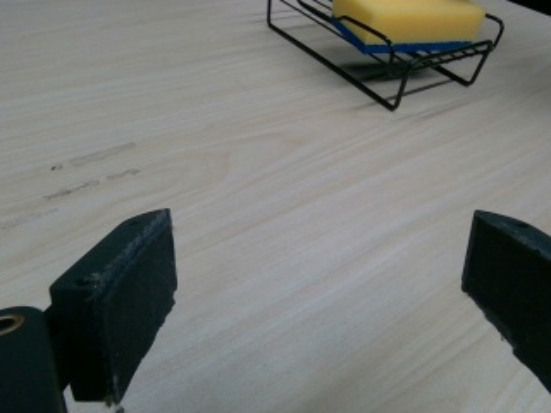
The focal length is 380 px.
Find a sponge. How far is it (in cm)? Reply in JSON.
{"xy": [426, 24], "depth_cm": 29.9}
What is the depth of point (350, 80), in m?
0.337
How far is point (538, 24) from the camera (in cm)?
50.5
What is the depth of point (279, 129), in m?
0.276
